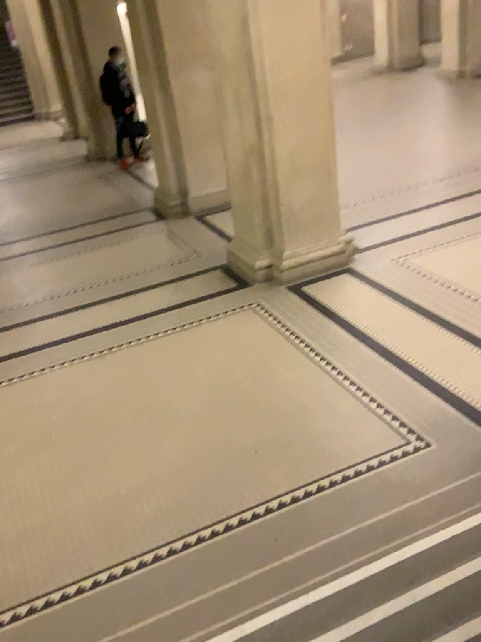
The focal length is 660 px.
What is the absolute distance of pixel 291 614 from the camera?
9.08 ft

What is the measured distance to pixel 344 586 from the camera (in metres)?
2.80

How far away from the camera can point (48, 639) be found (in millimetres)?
2991

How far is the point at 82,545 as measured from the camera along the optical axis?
349cm

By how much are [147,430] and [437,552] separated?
211 cm

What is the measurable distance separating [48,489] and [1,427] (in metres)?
0.90

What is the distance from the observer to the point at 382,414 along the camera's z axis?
164 inches

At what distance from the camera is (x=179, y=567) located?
3297 mm

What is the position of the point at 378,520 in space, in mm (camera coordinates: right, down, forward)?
(711, 1027, 3402)

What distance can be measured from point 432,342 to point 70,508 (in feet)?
8.94

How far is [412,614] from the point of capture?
249 cm

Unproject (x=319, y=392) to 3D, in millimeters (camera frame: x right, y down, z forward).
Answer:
(539, 491, 4504)

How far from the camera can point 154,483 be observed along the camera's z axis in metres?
3.88

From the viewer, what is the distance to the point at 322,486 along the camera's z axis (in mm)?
3688

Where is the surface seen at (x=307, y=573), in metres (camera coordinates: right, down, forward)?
(0.31, 1.19, 3.11)
